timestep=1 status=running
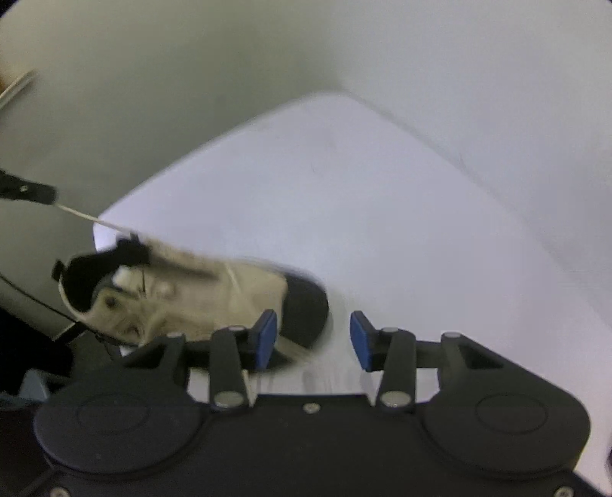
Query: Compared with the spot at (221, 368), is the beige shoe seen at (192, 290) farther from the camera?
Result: yes
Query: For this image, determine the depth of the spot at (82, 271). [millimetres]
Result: roughly 225mm
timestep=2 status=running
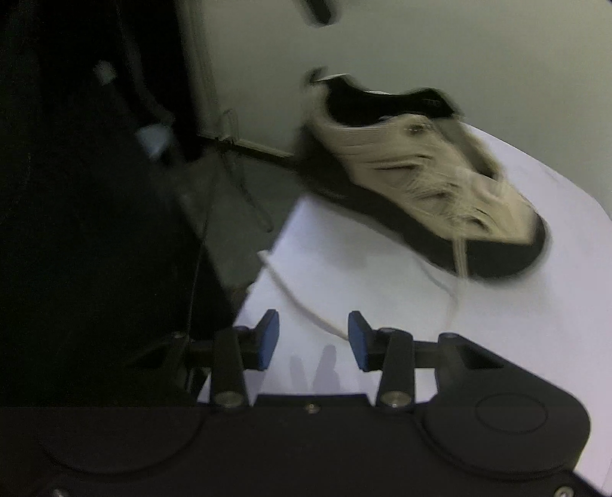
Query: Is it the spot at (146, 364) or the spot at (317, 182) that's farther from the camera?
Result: the spot at (317, 182)
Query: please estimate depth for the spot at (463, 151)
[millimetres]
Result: roughly 191mm
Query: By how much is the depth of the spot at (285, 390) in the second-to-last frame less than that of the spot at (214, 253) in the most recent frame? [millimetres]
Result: 618mm
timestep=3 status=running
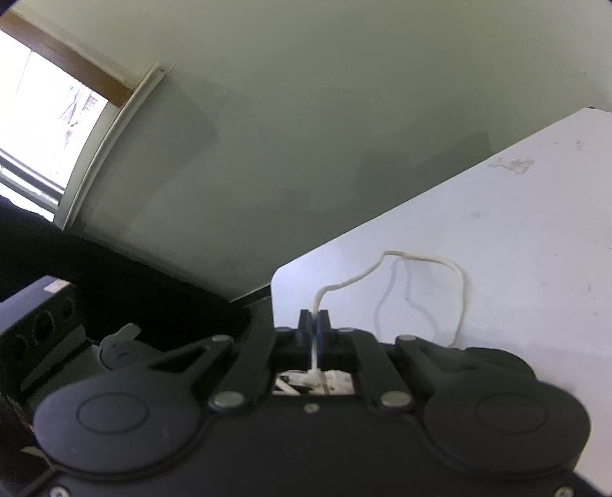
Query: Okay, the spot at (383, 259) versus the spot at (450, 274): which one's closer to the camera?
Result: the spot at (450, 274)
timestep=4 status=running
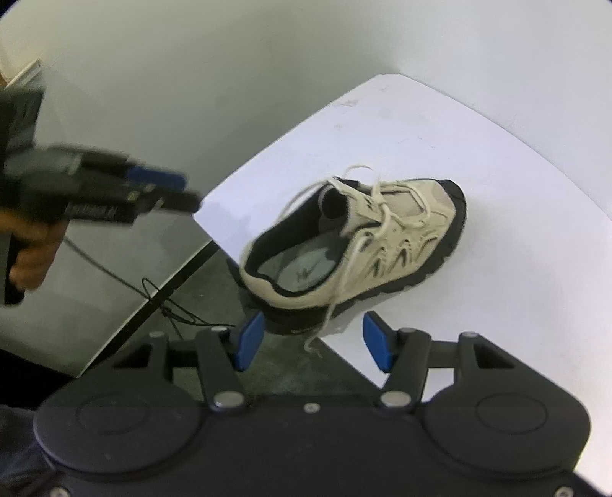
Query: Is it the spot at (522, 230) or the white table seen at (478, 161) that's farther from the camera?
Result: the white table seen at (478, 161)
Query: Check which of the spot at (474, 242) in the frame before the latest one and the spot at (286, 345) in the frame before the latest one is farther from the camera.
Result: the spot at (474, 242) in the frame before the latest one
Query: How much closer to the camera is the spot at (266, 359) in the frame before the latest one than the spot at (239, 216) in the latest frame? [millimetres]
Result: 279mm
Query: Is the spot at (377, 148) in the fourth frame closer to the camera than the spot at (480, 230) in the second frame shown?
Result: no
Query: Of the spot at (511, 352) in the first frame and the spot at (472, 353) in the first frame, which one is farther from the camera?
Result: the spot at (511, 352) in the first frame
